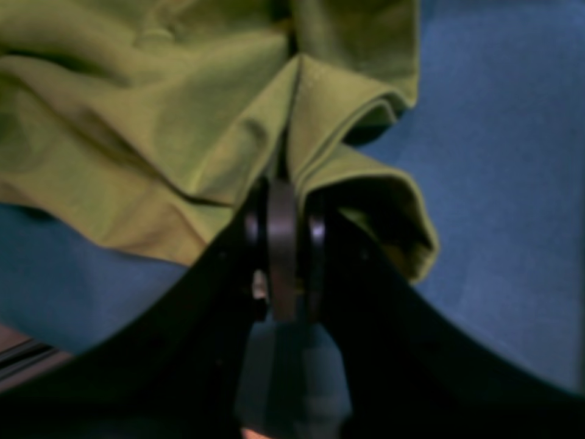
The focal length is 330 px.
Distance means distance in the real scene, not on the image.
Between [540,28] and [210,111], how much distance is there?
0.322 ft

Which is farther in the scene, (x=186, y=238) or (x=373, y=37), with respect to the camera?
(x=186, y=238)

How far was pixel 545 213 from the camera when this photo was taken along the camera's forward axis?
3.73 inches

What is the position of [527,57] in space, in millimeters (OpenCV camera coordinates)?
(65, -45, 91)

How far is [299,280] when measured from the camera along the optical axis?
97 mm

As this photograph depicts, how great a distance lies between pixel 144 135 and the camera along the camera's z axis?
0.111 m

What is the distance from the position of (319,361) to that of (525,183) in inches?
3.60

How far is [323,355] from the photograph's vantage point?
12.6 centimetres

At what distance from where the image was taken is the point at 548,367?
100 mm

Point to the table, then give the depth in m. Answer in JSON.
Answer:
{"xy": [512, 153], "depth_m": 0.096}

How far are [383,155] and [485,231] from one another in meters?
0.039

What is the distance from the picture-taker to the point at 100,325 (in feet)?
0.606

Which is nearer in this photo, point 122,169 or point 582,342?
point 582,342

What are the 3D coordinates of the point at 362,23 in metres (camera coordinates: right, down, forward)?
(0.020, -0.057, 0.097)

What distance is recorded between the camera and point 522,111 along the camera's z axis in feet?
0.307

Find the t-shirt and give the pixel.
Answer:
(86, 122)

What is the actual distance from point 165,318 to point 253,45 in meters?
0.085

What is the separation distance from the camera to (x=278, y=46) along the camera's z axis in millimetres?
105

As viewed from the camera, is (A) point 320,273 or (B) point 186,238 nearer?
(A) point 320,273
